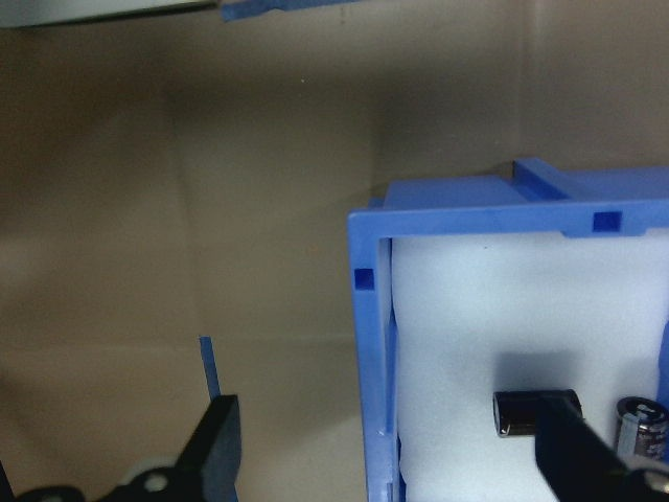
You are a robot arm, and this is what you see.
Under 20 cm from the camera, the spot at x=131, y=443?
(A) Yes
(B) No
(B)
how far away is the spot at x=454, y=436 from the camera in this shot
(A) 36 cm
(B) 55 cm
(A)
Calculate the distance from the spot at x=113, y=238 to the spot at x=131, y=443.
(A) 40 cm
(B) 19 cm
(B)
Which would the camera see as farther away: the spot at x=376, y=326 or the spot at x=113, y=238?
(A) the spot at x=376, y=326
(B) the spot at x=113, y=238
(B)
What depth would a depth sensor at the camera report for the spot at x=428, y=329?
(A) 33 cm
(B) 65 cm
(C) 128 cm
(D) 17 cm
(A)
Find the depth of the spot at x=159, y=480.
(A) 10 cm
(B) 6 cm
(A)
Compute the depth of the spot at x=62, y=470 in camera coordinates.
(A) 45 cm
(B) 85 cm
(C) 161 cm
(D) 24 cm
(A)
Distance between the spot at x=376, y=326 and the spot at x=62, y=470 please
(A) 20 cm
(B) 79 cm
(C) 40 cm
(C)
